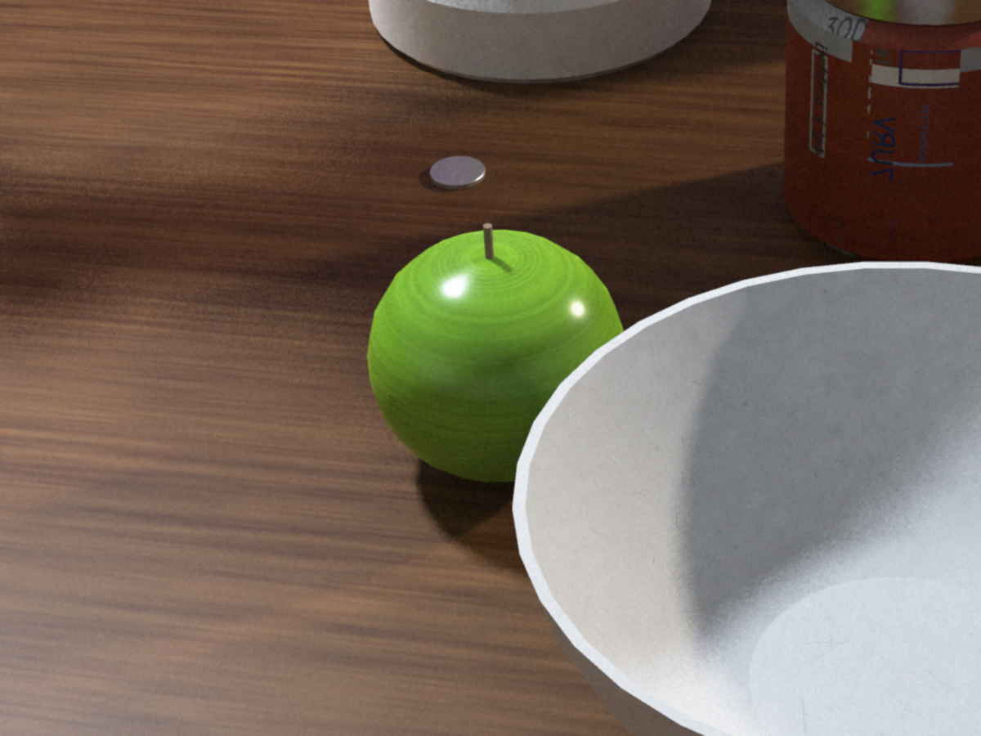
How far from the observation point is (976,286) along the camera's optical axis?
2.005 ft

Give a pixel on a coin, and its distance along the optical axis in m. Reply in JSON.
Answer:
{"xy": [457, 172], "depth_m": 0.790}

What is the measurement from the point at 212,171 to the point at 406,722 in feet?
0.937

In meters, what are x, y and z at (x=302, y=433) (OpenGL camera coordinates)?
(-0.056, -0.019, -0.680)

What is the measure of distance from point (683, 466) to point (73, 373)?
21.0 centimetres

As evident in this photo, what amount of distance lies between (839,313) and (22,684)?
240 millimetres

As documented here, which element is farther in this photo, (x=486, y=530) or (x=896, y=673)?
(x=486, y=530)

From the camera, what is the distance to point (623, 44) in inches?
32.90

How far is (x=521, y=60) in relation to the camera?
83.2cm

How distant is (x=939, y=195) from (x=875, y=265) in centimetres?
10.2

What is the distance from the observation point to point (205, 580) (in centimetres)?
62.9

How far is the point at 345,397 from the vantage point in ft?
2.273

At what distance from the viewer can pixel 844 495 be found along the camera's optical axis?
62.0cm

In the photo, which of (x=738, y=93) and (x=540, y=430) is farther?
(x=738, y=93)

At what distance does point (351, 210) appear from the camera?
778 millimetres

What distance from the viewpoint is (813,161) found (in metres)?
0.724

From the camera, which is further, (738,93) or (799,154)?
(738,93)

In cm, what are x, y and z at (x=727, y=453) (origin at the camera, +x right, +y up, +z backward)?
(6.4, -2.3, -61.5)
